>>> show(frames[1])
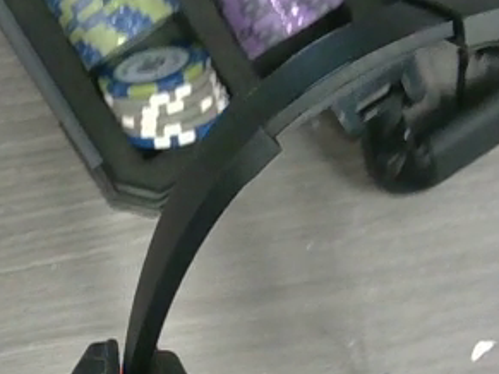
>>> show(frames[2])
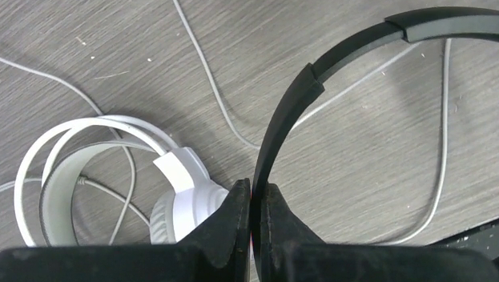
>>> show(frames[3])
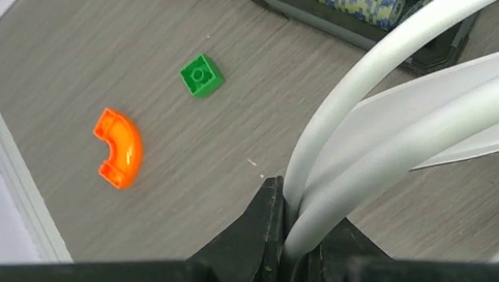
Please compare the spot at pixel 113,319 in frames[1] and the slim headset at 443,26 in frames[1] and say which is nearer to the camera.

The slim headset at 443,26 in frames[1]

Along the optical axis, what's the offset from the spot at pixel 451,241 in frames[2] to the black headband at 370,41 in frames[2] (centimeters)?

-23 cm

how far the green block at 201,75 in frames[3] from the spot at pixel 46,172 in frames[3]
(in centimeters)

24 cm

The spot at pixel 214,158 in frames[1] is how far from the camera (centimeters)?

11 cm

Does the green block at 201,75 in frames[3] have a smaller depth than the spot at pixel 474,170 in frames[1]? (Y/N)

N

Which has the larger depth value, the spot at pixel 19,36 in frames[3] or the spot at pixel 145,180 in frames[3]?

The spot at pixel 19,36 in frames[3]

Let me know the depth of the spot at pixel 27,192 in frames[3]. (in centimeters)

58 cm

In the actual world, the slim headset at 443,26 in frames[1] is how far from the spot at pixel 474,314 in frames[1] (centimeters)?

27 cm

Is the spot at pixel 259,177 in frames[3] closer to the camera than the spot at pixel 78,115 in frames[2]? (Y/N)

N

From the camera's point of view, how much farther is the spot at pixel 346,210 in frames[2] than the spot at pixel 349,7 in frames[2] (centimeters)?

5 cm

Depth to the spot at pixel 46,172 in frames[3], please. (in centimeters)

57 cm

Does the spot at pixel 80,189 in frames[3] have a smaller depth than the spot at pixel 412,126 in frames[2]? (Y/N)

N

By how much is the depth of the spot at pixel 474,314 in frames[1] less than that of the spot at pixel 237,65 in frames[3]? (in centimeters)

11 cm

